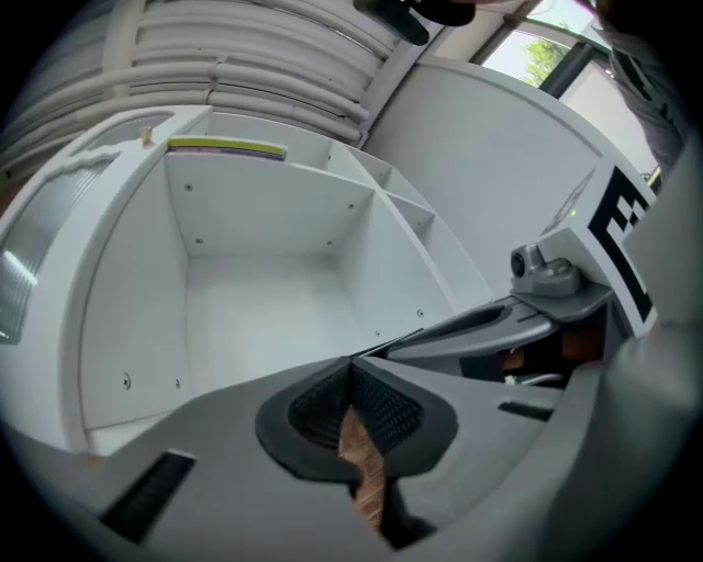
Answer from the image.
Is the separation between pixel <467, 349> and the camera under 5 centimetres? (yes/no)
no
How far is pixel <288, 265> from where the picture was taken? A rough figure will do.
42 centimetres from the camera.
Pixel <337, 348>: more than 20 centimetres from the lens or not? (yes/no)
yes
